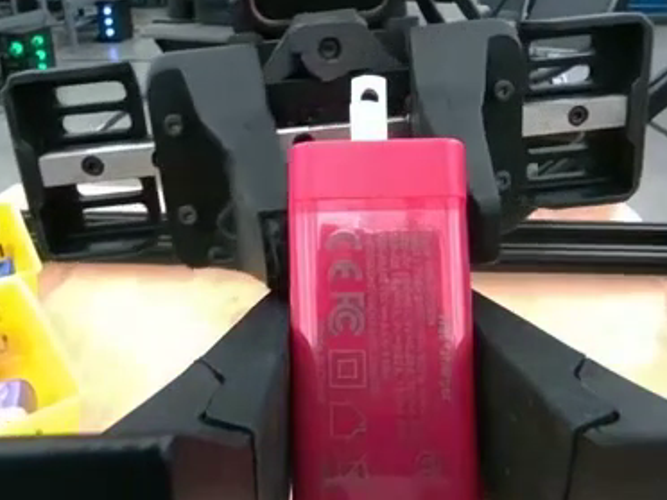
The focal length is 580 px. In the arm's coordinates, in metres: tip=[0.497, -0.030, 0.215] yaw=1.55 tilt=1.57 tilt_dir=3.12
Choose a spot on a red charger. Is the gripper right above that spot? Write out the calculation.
Red charger: at (386, 468)
Where the gripper would land: (366, 306)
Error right in the image ≈ 0.001 m
Error up in the image ≈ -0.032 m
Image right, in the arm's axes = (cos(yaw), sin(yaw)) = (cos(1.55), sin(1.55)) = (0.021, 1.000)
Image up, in the arm's axes = (-sin(yaw), cos(yaw)) = (-1.000, 0.021)
Move = error right · image right + error up · image up = 0.001 · (0.021, 1.000) + (-0.032) · (-1.000, 0.021) = (0.032, 0.000) m
Goal = tip + move = (0.497, -0.030) + (0.032, 0.000) = (0.529, -0.030) m
Length of the move = √(0.032² + 0.000²) = 0.032 m
Lined up (within 0.02 m)? 0.032 ≥ 0.02, so no
